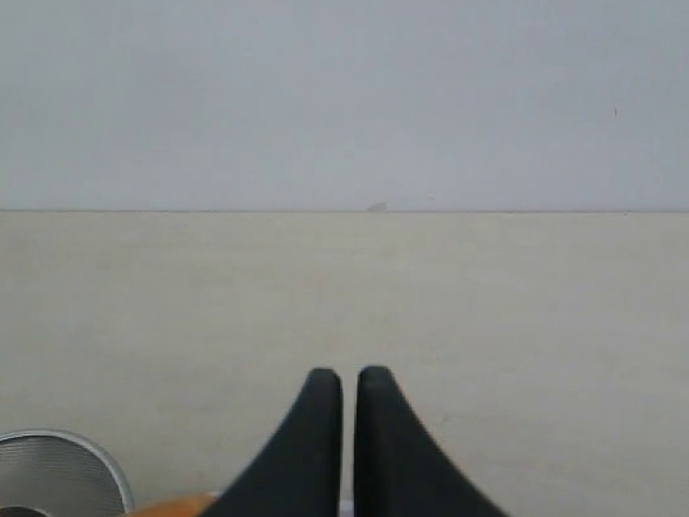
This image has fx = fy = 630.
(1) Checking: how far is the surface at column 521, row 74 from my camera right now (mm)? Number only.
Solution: 488
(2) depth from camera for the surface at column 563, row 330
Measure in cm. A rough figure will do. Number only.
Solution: 48
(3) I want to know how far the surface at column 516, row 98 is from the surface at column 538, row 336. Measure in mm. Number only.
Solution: 191
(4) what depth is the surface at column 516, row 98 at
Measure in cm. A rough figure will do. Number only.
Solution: 50
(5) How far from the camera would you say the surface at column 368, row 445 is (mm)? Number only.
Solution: 89
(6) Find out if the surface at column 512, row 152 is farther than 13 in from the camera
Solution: Yes
